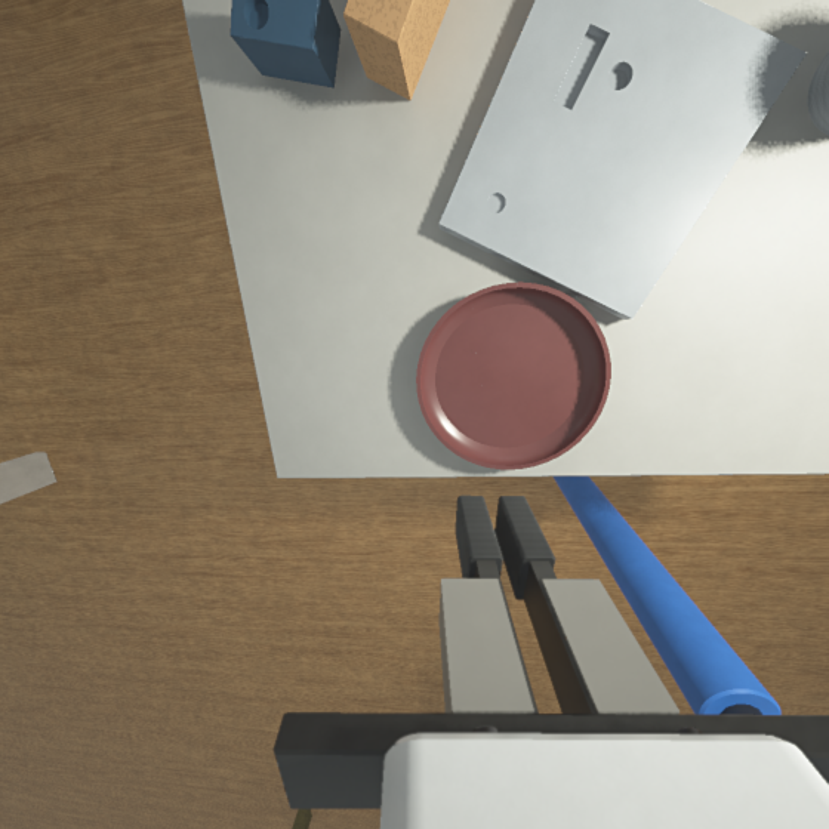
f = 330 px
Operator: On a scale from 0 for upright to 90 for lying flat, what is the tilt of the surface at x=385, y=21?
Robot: About 90°.
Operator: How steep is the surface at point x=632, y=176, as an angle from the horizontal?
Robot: About 0°.
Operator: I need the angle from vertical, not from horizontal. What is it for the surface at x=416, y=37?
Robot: About 0°.
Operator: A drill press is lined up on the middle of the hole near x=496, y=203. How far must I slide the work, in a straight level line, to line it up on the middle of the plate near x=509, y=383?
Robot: About 16.5cm.
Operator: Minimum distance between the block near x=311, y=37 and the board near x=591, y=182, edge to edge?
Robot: About 14.2cm.
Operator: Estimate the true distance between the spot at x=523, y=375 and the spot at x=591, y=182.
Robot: About 17.5cm.
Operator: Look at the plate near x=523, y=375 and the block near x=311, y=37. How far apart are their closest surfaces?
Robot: About 22.6cm.
